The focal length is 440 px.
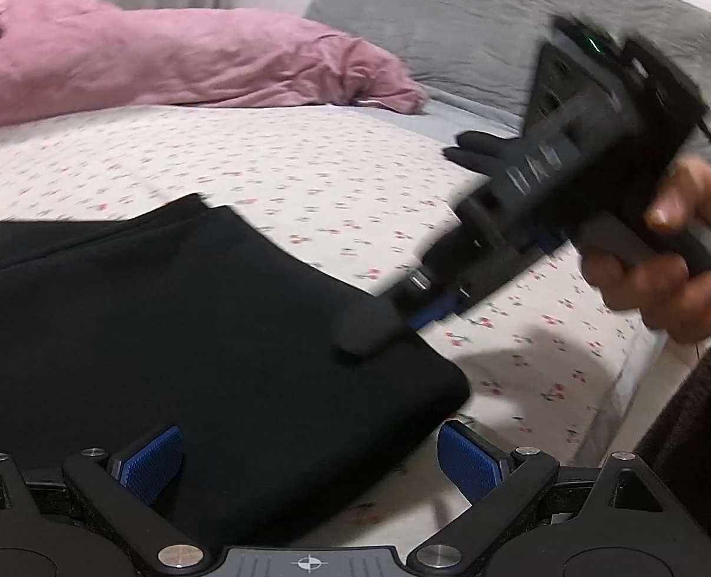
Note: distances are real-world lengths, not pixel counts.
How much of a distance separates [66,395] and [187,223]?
156mm

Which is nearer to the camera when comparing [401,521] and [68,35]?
[401,521]

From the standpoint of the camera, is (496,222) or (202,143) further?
(202,143)

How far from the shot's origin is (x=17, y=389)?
14.6cm

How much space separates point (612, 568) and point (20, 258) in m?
0.300

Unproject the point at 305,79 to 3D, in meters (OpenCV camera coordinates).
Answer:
(-0.107, -0.489, 0.935)

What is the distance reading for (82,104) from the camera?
22.46 inches

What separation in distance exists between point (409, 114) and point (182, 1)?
1949 millimetres

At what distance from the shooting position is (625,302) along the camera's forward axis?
17.6 centimetres

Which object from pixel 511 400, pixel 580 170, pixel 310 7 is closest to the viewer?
pixel 580 170

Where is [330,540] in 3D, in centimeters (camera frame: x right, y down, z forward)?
(-0.7, 8.9, 13.6)

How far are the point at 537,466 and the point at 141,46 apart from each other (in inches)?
32.27

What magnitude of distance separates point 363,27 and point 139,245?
1641 mm

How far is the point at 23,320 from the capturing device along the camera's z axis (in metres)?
0.177

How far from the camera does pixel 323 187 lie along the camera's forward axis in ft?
1.519

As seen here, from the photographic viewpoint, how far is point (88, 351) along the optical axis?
17.6 centimetres

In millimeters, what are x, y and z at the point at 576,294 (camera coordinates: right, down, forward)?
(198, 2, 357)

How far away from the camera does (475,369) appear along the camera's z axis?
247mm

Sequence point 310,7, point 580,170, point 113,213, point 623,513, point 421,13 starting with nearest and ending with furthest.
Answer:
point 623,513 → point 580,170 → point 113,213 → point 421,13 → point 310,7

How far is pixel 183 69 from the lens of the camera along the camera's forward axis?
69.8cm

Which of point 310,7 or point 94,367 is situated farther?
point 310,7

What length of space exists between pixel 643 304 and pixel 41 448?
0.833 ft

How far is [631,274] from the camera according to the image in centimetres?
16.8
